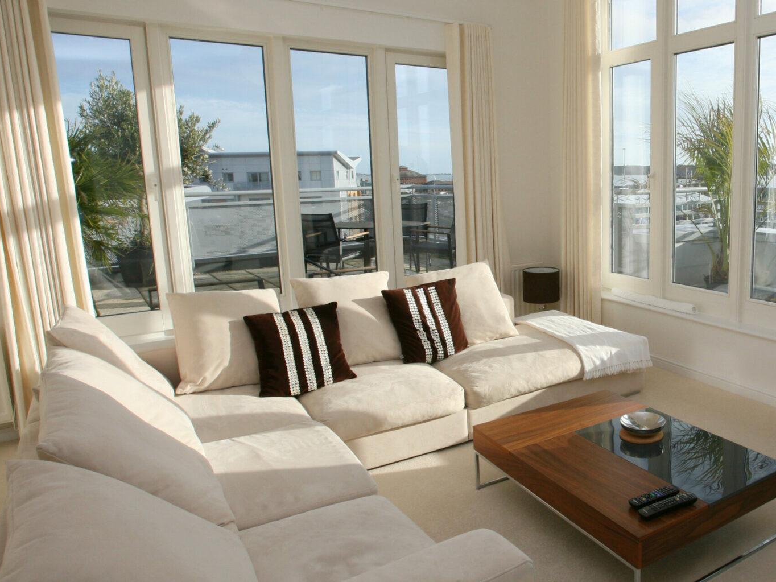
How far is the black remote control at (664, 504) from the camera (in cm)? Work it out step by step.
Edges: (639, 514), (695, 495)
Physical span parallel to the image plane ≈ 20.1 cm
Apparent span = √((695 - 639)² + (514 - 495)²) = 59 px
Focal length ≈ 610 px
Depth = focal length · physical span / apparent span = 610 · 20.1 / 59 = 207.8 cm
